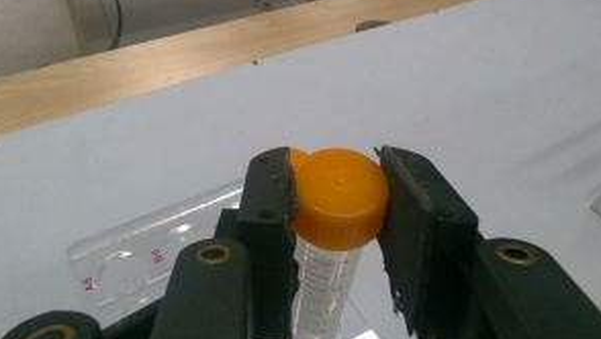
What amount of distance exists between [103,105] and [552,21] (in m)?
0.425

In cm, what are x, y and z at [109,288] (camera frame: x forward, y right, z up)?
(22.1, -9.7, -6.1)

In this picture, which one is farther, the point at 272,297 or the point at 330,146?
the point at 330,146

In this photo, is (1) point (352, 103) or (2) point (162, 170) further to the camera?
(1) point (352, 103)

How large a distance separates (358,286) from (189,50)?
27.9 cm

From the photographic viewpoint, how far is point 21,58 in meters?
1.512

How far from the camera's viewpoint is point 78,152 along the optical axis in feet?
0.929

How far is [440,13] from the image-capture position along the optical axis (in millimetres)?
439

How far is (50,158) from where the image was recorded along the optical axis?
0.278 m

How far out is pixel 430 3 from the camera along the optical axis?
0.498 meters

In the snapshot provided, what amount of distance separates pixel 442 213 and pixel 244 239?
34mm

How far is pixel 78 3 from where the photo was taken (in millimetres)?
1724

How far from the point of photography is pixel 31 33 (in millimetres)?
1620

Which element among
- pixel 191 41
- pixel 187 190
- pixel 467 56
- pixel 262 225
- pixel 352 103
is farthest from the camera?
pixel 191 41

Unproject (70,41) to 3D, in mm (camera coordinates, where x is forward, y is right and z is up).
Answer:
(1599, -837, 465)

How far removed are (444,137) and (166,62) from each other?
243 mm

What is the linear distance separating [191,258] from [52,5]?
6.829 feet

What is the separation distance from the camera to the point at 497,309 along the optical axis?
0.206ft

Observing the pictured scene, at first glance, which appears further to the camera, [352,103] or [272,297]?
[352,103]

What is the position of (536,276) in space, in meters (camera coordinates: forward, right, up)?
(0.066, 0.035, -0.016)

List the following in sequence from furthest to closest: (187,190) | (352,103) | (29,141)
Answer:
1. (352,103)
2. (29,141)
3. (187,190)

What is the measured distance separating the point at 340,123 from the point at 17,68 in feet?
5.082

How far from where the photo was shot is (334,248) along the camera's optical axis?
96mm
